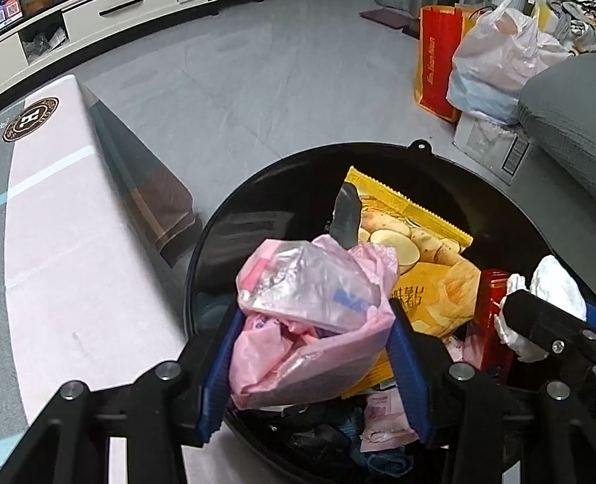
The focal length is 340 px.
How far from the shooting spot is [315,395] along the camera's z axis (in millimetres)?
111

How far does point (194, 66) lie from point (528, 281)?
1.350 meters

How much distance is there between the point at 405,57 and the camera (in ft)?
4.082

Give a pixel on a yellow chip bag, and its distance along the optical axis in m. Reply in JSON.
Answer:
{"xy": [415, 243], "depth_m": 0.199}

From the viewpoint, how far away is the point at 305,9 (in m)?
1.611

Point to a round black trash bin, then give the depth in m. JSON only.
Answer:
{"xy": [218, 243], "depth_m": 0.183}

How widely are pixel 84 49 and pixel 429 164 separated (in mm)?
1810

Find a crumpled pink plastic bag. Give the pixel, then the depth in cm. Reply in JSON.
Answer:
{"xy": [305, 309], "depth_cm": 10.0}

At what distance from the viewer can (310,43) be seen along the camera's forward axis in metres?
1.295

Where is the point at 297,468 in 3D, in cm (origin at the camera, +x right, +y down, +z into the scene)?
(-0.1, 9.0, 11.2)

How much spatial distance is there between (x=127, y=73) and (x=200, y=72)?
1.199 ft

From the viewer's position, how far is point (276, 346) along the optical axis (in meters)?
0.096

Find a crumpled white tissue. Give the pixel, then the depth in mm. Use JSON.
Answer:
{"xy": [556, 290], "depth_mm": 116}

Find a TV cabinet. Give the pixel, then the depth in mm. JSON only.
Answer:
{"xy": [108, 18], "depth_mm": 1191}

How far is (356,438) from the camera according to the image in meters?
0.197

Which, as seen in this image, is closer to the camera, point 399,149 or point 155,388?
point 155,388

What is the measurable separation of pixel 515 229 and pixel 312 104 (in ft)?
2.975

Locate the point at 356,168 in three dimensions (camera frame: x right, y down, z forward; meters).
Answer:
(0.041, -0.052, 0.233)

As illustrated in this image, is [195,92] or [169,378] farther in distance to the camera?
[195,92]

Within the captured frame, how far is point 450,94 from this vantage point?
78.9 centimetres

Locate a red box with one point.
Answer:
(492, 309)

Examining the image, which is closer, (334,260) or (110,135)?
(334,260)

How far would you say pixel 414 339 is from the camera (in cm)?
9.2
